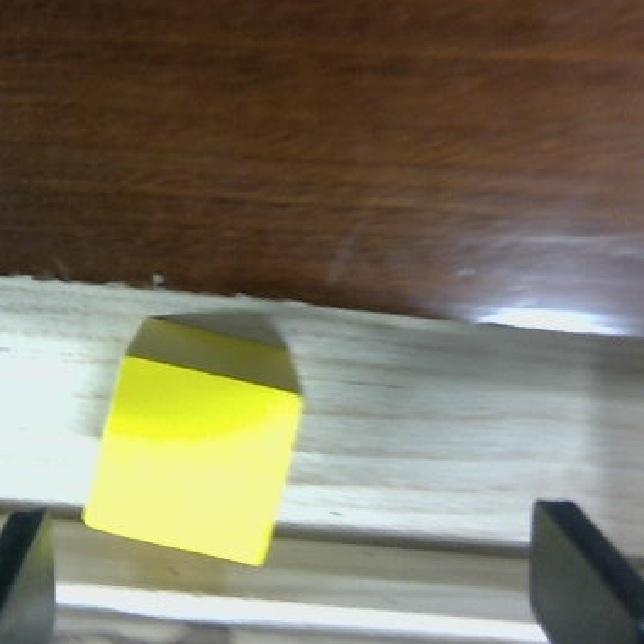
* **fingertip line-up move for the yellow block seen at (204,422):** Left 0.018 metres, then up 0.002 metres
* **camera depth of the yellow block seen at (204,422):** 0.213 metres
